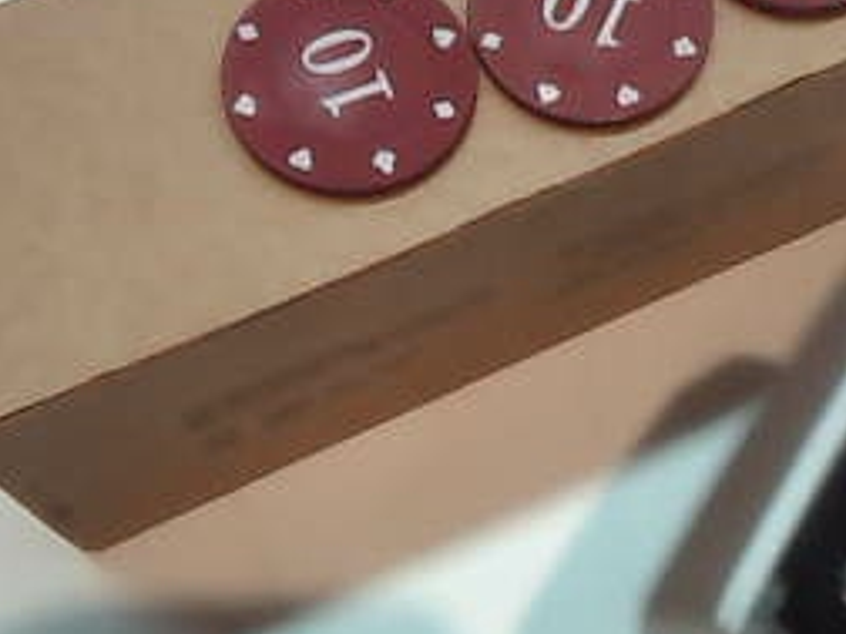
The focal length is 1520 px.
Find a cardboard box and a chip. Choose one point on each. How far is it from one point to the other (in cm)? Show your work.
Cardboard box: at (139, 323), depth ≈ 22.3 cm
Chip: at (350, 78), depth ≈ 23.3 cm
Difference across the image ≈ 4.8 cm
Depth difference = 23.3 − 22.3 = 1.0 cm
Straight-line distance = √(difference across the image² + depth difference²) = √(4.8² + 1.0²) = 4.9 cm
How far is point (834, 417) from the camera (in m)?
0.154
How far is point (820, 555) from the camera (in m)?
0.149
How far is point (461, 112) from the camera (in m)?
0.233
